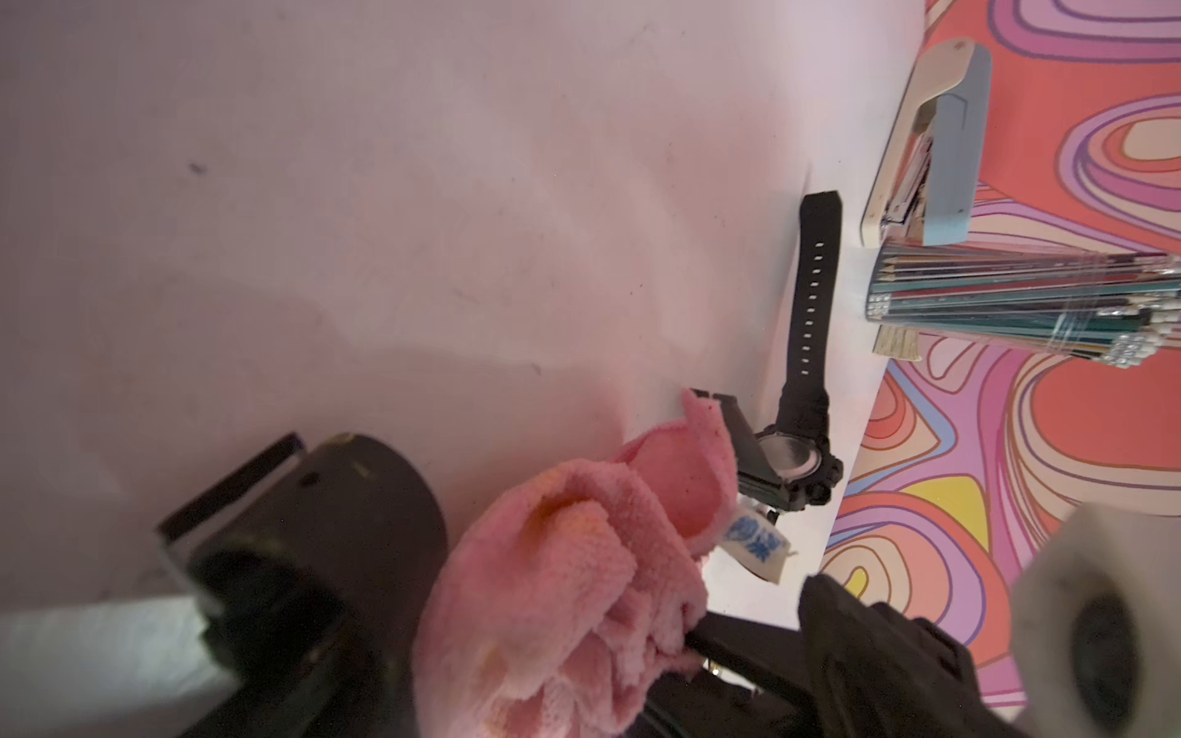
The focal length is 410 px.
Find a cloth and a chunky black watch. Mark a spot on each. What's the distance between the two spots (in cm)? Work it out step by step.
Cloth: pixel (568, 595), depth ≈ 8.5 cm
Chunky black watch: pixel (789, 470), depth ≈ 21.7 cm
Offset in the image plane ≈ 10.9 cm
Depth offset = 21.7 − 8.5 = 13.2 cm
Straight-line distance = √(offset in the image plane² + depth offset²) = √(10.9² + 13.2²) = 17.1 cm
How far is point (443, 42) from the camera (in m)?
0.08
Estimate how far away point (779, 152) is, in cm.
19.3
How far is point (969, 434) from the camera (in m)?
0.63
